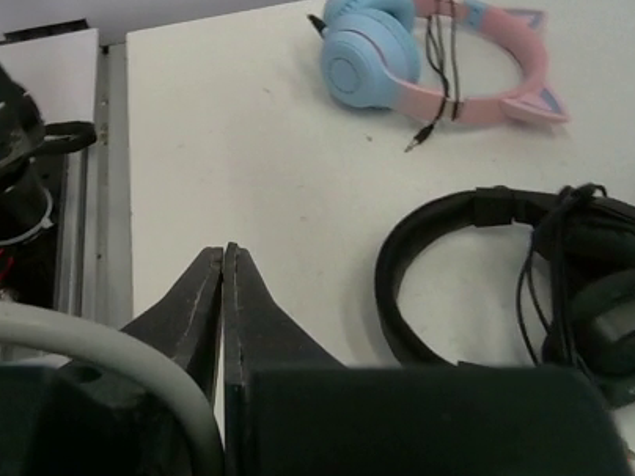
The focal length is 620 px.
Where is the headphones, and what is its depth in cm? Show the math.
Pixel: (370, 58)
Endpoints: (321, 34), (546, 79)
Size in pixels = √((546 − 321)² + (79 − 34)²) = 229 px
Real size ≈ 19.2 cm
Distance = focal length × real size / size in pixels = 620 × 19.2 / 229 = 52.0 cm
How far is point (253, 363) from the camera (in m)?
0.08
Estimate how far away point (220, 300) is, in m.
0.11
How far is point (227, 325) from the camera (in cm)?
9.6
